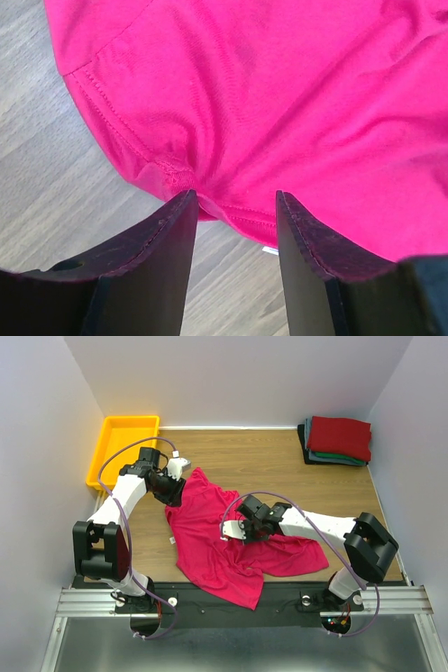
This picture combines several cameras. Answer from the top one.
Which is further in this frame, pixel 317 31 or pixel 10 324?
pixel 317 31

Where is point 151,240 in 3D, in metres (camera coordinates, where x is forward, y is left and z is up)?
(0.094, 0.019, -0.019)

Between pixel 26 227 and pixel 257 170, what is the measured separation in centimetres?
16.4

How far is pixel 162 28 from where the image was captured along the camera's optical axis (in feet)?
0.69

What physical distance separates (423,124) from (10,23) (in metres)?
0.27

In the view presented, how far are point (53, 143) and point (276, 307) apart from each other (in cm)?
21.4

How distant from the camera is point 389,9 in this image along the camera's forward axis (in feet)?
0.70

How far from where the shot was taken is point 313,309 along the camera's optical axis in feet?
0.22

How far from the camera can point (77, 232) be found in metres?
0.26

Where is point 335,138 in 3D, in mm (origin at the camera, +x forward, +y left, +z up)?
(242, -79, 21)

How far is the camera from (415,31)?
0.20m

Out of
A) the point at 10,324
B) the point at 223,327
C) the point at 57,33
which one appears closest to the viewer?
the point at 10,324

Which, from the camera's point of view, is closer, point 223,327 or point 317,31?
point 317,31

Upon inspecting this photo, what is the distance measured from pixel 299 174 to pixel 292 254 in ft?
0.53

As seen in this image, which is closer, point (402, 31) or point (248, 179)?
point (402, 31)

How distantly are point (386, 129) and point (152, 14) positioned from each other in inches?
6.82

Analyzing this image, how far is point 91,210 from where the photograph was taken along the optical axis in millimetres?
252

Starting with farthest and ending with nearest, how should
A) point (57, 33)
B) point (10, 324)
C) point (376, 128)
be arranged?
point (376, 128) → point (57, 33) → point (10, 324)

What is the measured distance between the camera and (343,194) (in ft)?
0.86

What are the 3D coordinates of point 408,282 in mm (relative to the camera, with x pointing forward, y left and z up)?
(34, -19, -12)

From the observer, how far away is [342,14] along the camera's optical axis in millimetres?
217

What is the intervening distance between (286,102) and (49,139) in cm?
15.6

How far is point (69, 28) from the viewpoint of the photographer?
197 mm
